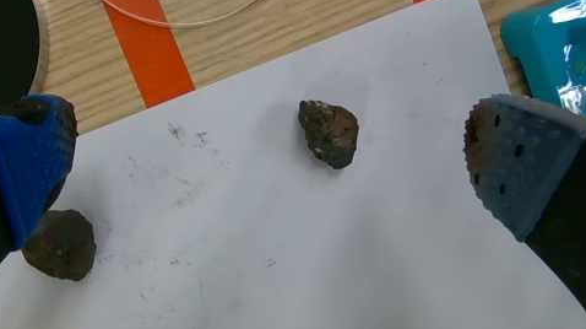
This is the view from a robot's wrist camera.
the dark rock seen at (x=329, y=125) width estimate: 1.8 cm.
the dark rock seen at (x=329, y=125) depth estimate: 16.8 cm.
